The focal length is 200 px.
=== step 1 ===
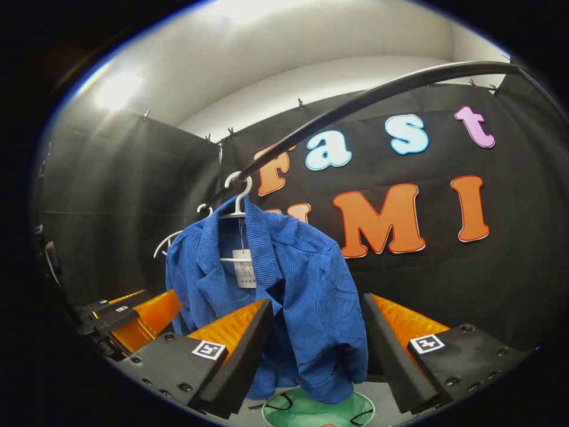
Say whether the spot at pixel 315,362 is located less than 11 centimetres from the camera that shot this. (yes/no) no
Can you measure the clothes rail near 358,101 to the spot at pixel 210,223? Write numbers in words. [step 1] thirty-five centimetres
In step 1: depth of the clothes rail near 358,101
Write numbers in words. sixteen centimetres
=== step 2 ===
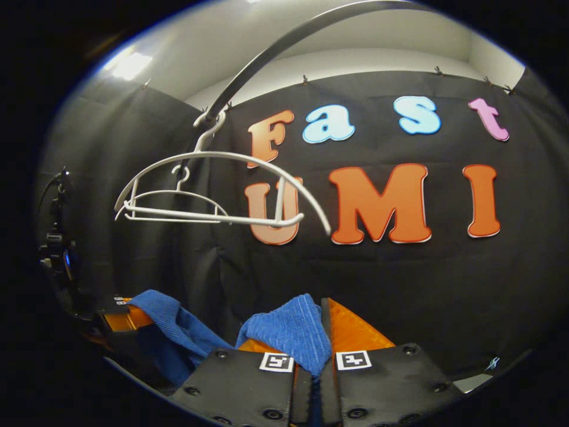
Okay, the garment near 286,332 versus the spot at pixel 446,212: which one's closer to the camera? the garment near 286,332
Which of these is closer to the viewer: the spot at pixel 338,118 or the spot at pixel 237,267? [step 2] the spot at pixel 338,118
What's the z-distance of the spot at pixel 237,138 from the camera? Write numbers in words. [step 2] one hundred seven centimetres
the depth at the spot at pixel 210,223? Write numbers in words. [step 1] thirty-seven centimetres
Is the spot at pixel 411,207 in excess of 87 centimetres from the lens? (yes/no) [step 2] no
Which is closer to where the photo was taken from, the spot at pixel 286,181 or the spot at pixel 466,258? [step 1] the spot at pixel 466,258
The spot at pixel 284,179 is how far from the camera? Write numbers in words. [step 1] one hundred two centimetres
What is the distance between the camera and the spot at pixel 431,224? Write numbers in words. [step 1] sixty centimetres
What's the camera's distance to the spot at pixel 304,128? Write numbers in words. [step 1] twenty-two centimetres
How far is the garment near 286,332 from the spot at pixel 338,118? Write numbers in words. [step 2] ninety-one centimetres
